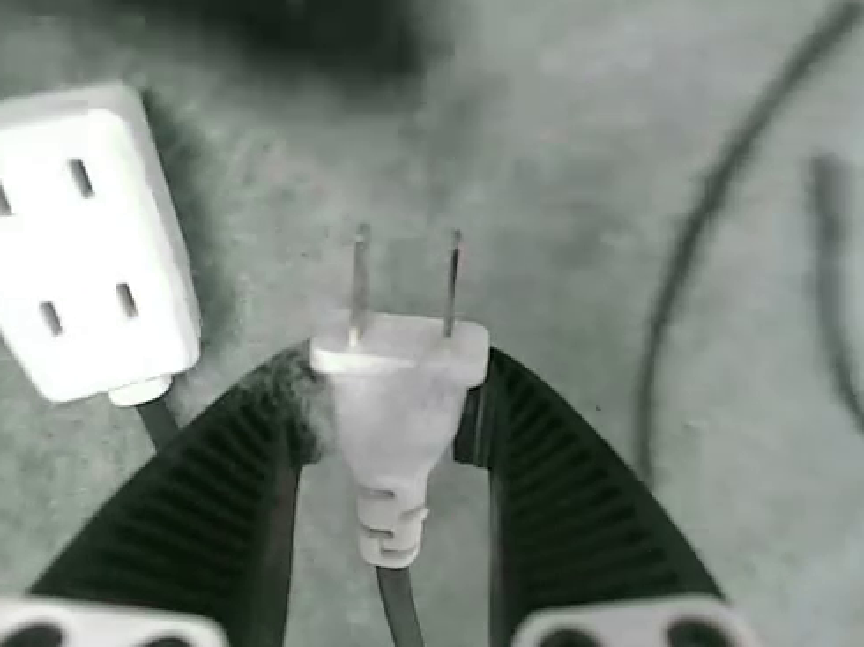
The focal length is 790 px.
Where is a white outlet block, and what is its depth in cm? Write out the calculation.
Location: (60, 242)
Endpoints: (21, 99), (108, 391)
Span in the image = √((108 − 21)² + (391 − 99)²) = 305 px
Physical span ≈ 5.1 cm
Depth = focal length × physical span ÷ span in the image = 790 × 5.1 ÷ 305 = 13.2 cm
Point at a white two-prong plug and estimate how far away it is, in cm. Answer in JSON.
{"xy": [395, 379], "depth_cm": 11.6}
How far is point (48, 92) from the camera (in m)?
0.134
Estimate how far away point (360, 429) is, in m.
0.117
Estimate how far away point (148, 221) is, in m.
0.130
